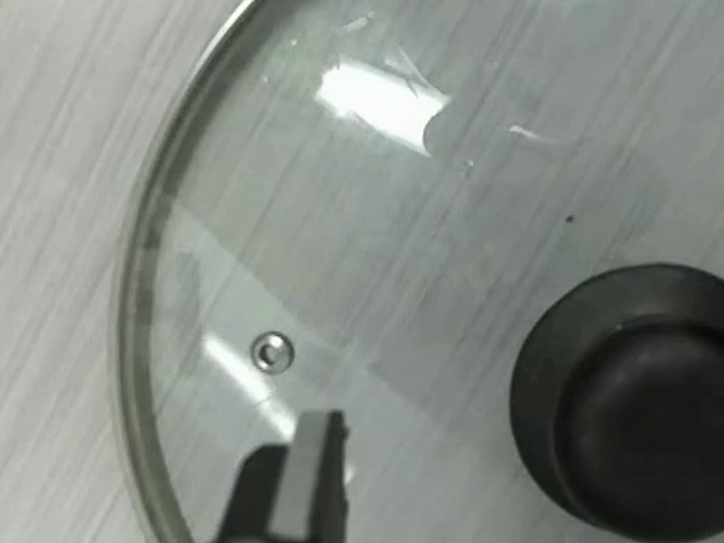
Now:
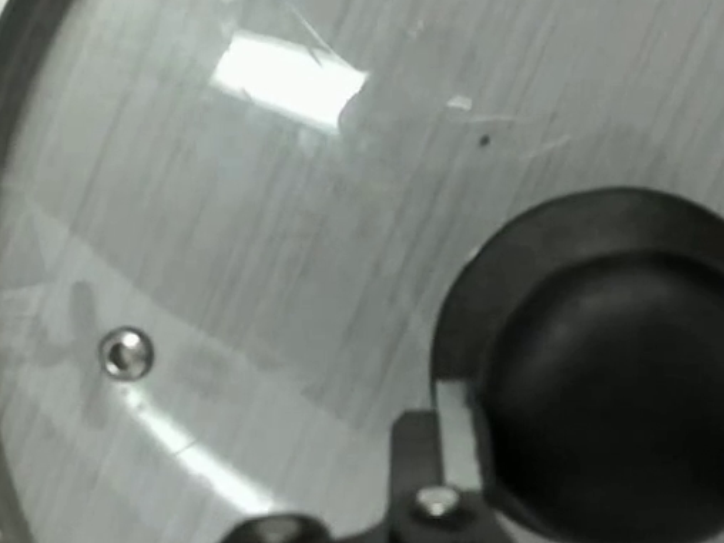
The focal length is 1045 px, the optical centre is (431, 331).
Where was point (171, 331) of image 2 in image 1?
[310, 341]
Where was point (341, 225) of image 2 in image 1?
[457, 268]
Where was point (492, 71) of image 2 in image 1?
[593, 159]
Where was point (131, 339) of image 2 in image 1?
[277, 342]
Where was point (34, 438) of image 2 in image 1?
[192, 411]
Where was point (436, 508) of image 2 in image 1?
on the gripper
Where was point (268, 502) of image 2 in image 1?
[373, 480]
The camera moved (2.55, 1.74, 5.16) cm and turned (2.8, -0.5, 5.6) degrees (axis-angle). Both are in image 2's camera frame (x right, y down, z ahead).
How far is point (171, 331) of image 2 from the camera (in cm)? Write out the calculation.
Same point in image 1: (310, 341)
Lens distortion: small
Corrected for the turn = (310, 341) rotated by (-2.8, 0.5, -5.6) degrees = (323, 403)
Parallax in x = 323 - 171 = 152 px
Pixels from centre = 323 - 431 = -108 px
Depth = (focal length * move right - pixels from centre * move ahead) / parallax = (1045 * 2.55 - (-108) * 5.16) / 152 = (2664.75 - (-557.28)) / 152 = 3222.03 / 152 = 21.2 cm
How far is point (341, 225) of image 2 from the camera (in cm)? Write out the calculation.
Same point in image 1: (457, 268)
Lens distortion: small
Corrected for the turn = (457, 268) rotated by (-2.8, 0.5, -5.6) degrees = (462, 316)
Parallax in x = 462 - 341 = 121 px
Pixels from centre = 462 - 431 = 31 px
Depth = (focal length * move right - pixels from centre * move ahead) / parallax = (1045 * 2.55 - 31 * 5.16) / 121 = (2664.75 - 159.96) / 121 = 2504.79 / 121 = 20.7 cm
